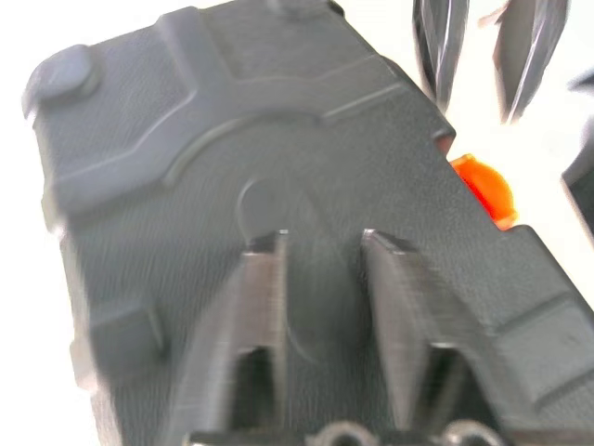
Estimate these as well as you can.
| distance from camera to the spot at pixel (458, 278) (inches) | 4.2 |
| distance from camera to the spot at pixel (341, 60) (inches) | 5.6 |
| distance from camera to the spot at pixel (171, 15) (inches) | 6.1 |
